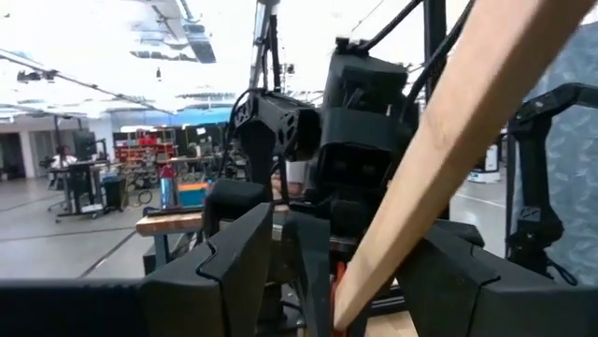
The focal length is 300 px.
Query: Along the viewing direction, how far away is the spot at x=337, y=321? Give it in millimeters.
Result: 137 millimeters
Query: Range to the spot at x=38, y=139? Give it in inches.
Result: 207.1 inches
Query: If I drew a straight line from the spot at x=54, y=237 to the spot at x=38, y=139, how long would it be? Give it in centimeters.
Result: 222.7 centimeters
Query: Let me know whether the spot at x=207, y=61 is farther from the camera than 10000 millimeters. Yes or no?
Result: no
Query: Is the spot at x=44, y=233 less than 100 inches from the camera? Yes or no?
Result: no
